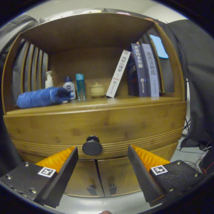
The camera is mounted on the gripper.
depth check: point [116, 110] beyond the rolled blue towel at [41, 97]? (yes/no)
no
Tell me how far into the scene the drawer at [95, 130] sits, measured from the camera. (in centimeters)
About 19.8 centimeters from the camera.
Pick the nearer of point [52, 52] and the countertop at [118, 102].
Looks like the countertop at [118, 102].
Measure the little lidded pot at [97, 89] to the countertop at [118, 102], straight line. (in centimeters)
roughly 24.3 centimeters
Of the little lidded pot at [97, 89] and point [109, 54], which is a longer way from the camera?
Point [109, 54] is the farther one.
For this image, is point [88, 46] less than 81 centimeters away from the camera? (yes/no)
yes
